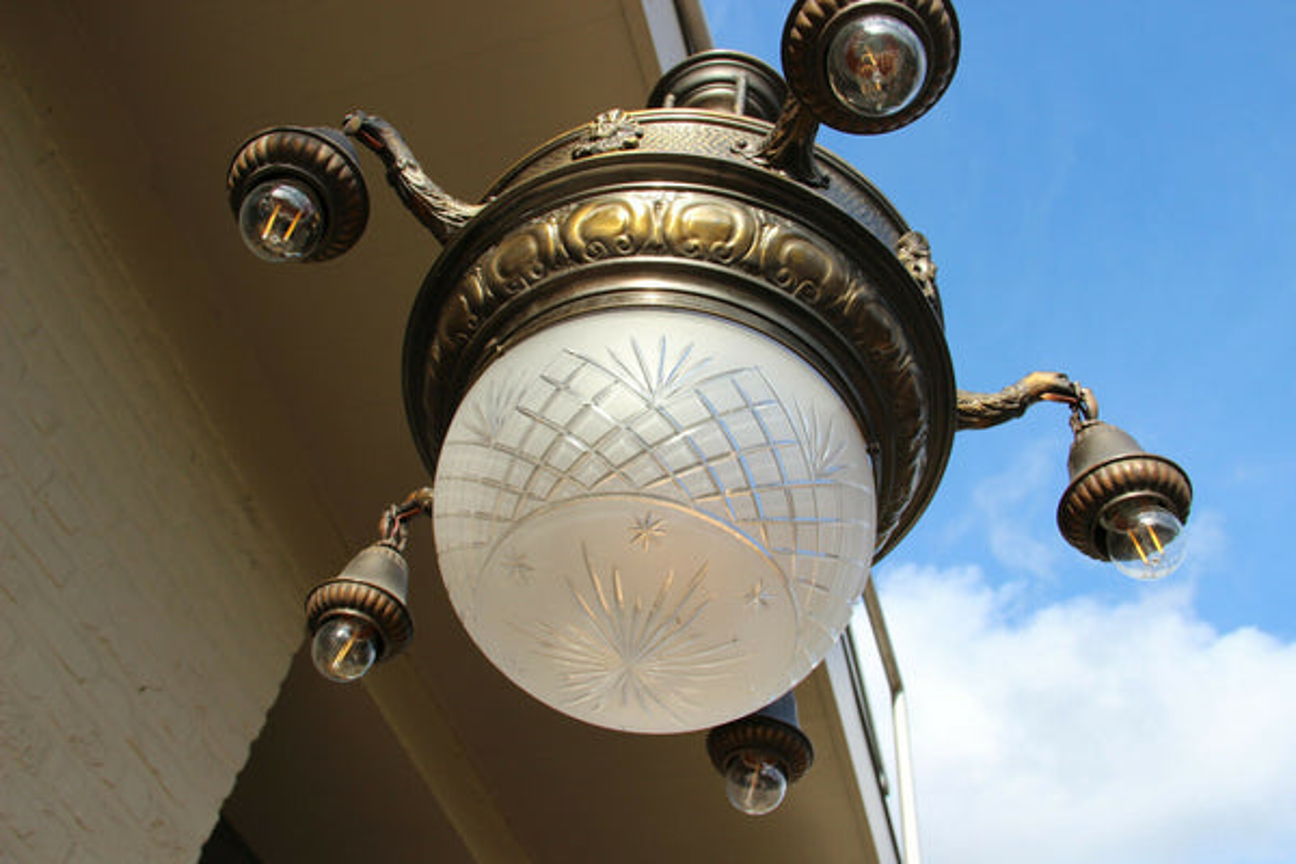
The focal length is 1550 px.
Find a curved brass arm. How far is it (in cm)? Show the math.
Position in the image: (1022, 400)
Edge pixels: (955, 411), (1087, 389)
Size in pixels = √((1087 − 955)² + (411 − 389)²) = 134 px
Physical size ≈ 8.5 cm
Distance = focal length × physical size ÷ size in pixels = 1550 × 8.5 ÷ 134 = 98.3 cm
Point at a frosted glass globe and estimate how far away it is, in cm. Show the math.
Position in the image: (655, 517)
Edge pixels: (439, 482), (871, 556)
Size in pixels = √((871 − 439)² + (556 − 482)²) = 438 px
Physical size ≈ 24.1 cm
Distance = focal length × physical size ÷ size in pixels = 1550 × 24.1 ÷ 438 = 85.3 cm
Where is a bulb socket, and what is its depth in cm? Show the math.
Position in the image: (312, 171)
Edge pixels: (249, 141), (368, 219)
Size in pixels = √((368 − 249)² + (219 − 141)²) = 142 px
Physical size ≈ 8.6 cm
Distance = focal length × physical size ÷ size in pixels = 1550 × 8.6 ÷ 142 = 93.9 cm
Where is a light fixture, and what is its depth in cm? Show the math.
Position in the image: (761, 757)
Edge pixels: (735, 808), (793, 696)
Size in pixels = √((793 − 735)² + (808 − 696)²) = 126 px
Physical size ≈ 8.9 cm
Distance = focal length × physical size ÷ size in pixels = 1550 × 8.9 ÷ 126 = 109.5 cm
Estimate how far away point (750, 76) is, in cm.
118.4
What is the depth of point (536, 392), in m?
0.867
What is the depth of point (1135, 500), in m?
0.901
